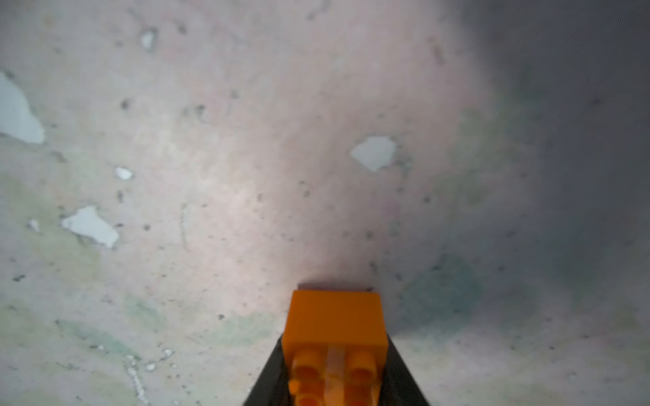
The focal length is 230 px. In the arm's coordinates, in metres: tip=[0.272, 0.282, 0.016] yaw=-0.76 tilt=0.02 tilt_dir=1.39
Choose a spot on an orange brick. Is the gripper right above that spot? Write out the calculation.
Orange brick: at (334, 316)
Going straight down, the gripper lands at: (329, 339)
Offset right in the image ~ 0.001 m
Offset up in the image ~ 0.023 m
Image right, in the arm's axes = (cos(yaw), sin(yaw)) = (cos(-0.76), sin(-0.76)) = (0.725, -0.689)
Image up, in the arm's axes = (-sin(yaw), cos(yaw)) = (0.689, 0.725)
Move = offset right * image right + offset up * image up = 0.001 * (0.725, -0.689) + 0.023 * (0.689, 0.725) = (0.017, 0.016) m
New position = tip + move = (0.272, 0.282) + (0.017, 0.016) = (0.289, 0.298) m
Length of the move = sqrt(0.017**2 + 0.016**2) = 0.023 m
Lined up (within 0.02 m)? 0.023 >= 0.02, so no
